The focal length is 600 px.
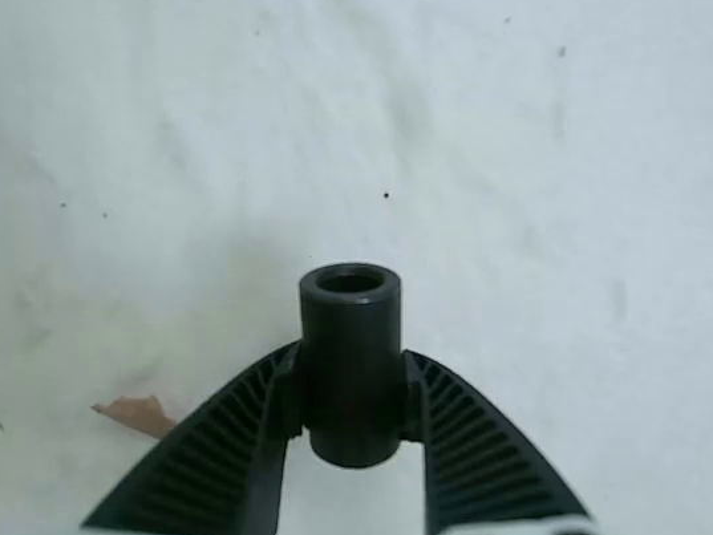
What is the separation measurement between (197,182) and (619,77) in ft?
0.364

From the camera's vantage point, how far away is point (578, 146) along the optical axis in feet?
0.508

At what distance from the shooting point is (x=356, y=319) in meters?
0.113

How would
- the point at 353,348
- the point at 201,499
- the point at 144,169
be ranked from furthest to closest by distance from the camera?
the point at 144,169
the point at 353,348
the point at 201,499

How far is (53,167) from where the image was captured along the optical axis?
149 mm

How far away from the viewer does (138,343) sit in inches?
5.99

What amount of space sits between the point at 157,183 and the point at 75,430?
66 mm

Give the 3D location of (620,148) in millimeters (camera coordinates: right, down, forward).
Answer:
(69, -31, 155)

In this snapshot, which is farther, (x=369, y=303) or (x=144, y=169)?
(x=144, y=169)

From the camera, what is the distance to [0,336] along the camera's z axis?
0.151 m

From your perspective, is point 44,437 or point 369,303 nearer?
point 369,303

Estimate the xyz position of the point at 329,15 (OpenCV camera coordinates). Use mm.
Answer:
(-7, -62, 150)

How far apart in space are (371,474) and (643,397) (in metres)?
0.076

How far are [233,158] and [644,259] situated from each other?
110mm

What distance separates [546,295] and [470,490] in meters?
0.081

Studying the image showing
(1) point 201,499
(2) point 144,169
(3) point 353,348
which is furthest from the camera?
(2) point 144,169

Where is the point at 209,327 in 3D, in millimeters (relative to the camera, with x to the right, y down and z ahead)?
(-37, 15, 153)

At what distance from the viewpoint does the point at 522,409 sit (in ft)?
0.520

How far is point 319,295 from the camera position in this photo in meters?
0.115

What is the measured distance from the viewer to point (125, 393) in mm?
153

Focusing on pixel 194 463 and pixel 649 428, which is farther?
pixel 649 428

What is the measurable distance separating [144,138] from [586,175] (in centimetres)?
11.2

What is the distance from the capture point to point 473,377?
157 millimetres
